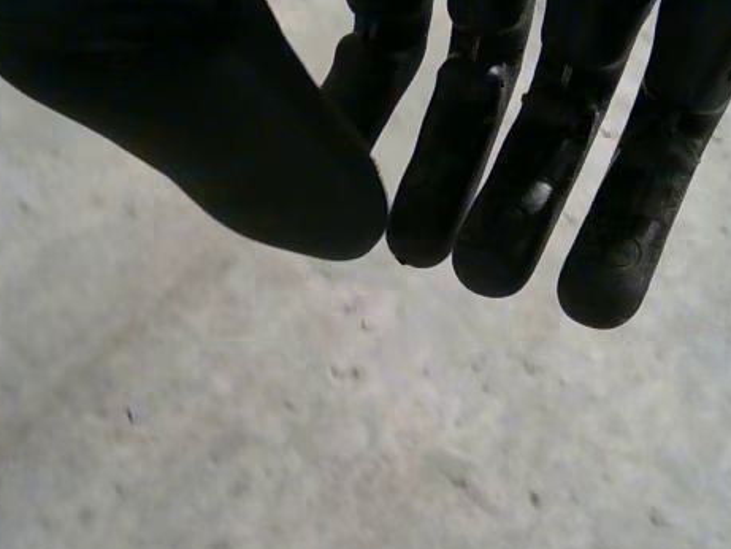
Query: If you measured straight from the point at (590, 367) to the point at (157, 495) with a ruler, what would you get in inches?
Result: Around 15.0 inches
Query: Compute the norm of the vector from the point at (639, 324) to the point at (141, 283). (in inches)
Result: Around 17.8 inches
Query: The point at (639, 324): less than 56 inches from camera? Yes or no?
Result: Yes
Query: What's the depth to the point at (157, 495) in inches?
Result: Around 19.0 inches
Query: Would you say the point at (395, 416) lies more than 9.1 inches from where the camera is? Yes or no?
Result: Yes
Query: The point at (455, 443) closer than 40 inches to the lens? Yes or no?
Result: Yes
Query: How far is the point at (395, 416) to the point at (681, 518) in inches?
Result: Around 10.2 inches
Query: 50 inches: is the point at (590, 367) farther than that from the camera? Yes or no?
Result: No
